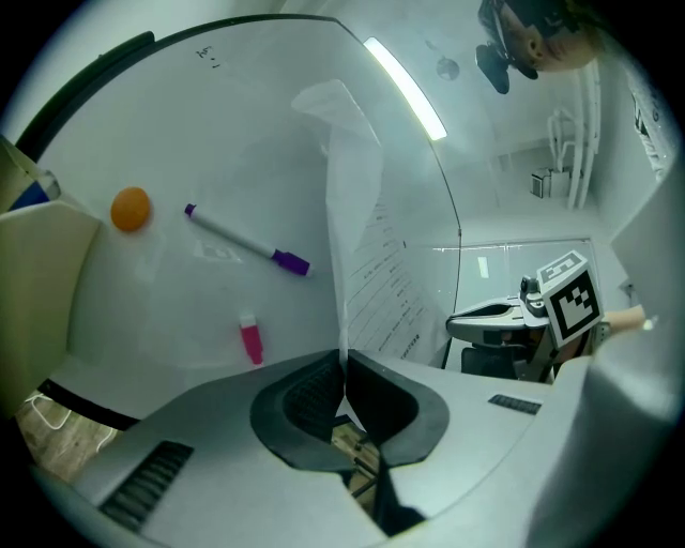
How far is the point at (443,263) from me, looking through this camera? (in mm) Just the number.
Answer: 579
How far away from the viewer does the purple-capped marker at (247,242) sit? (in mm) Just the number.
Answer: 116
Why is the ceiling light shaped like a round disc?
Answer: It isn't a round disc; the bright ceiling light is a long strip.
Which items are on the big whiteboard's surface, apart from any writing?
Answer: An orange disc, a purple-capped marker, a pink marker cap or short pen, and a sheet of paper
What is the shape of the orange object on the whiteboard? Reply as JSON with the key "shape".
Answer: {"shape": "round"}
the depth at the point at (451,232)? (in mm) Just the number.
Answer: 709
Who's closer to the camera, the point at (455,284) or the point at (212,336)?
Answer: point at (212,336)
